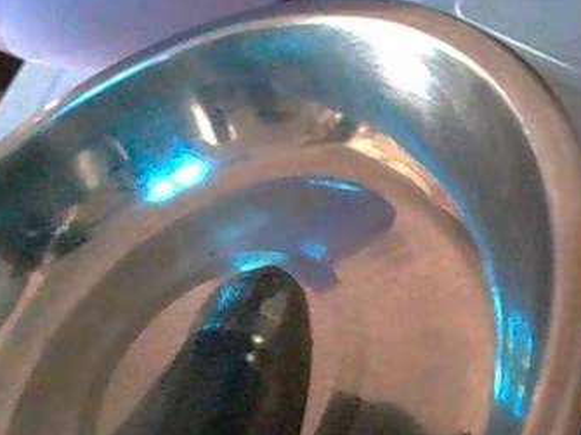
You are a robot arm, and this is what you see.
How far from the camera would you say the surface at 49,110 is? 0.177 metres
Depth ordering question: the surface at 437,404 in front of the surface at 548,345 relative to the camera? no
Where along the depth axis is the surface at 215,181, counting from the camera? 0.172 metres
What distance is the surface at 498,129 from the camera at? 0.108 metres
distance from the surface at 370,61 to the surface at 49,110? 0.081 metres
